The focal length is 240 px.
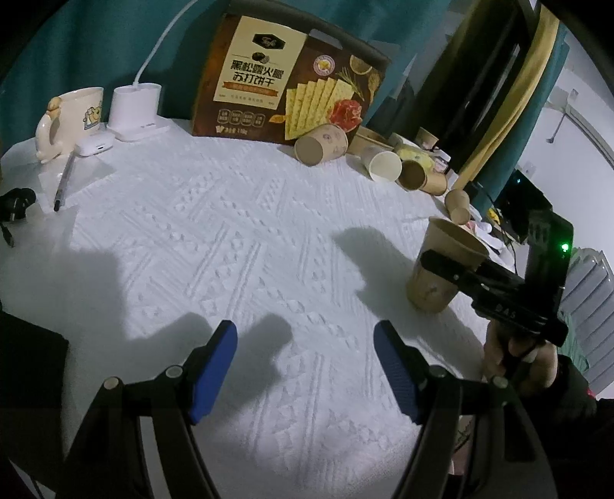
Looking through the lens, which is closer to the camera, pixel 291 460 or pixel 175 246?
pixel 291 460

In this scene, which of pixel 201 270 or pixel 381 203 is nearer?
pixel 201 270

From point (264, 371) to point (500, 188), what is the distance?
55.67 inches

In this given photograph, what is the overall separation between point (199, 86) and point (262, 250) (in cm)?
30.3

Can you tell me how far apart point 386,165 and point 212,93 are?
356 millimetres

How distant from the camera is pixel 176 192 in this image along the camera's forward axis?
0.216m

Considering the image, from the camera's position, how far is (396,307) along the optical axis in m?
0.228

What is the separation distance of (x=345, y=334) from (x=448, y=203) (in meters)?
0.533

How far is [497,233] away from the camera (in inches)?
48.15

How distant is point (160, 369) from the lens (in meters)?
0.112

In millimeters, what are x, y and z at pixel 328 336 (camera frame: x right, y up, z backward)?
(18, -57, -177)

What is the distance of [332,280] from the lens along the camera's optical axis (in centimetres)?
21.8

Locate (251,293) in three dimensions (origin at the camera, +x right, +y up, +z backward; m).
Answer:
(-0.040, -0.023, -0.176)

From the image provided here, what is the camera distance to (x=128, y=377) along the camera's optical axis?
0.098 meters

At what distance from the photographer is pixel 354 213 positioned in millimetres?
325

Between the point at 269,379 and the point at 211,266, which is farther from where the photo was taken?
the point at 211,266

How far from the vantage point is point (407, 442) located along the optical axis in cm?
13.1

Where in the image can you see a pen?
(63, 186)
